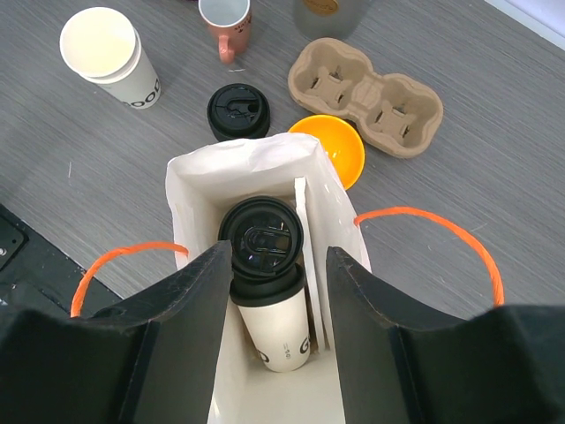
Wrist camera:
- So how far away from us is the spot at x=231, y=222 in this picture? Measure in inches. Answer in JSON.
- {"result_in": 13.3}
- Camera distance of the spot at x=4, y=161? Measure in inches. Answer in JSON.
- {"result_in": 20.3}
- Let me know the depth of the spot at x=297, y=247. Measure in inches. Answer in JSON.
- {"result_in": 14.1}
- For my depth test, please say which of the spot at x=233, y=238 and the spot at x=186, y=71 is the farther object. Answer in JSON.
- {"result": "spot at x=186, y=71"}
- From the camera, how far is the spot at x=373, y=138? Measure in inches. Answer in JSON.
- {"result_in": 18.2}
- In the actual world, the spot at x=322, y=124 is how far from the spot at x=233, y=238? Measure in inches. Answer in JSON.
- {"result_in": 8.7}
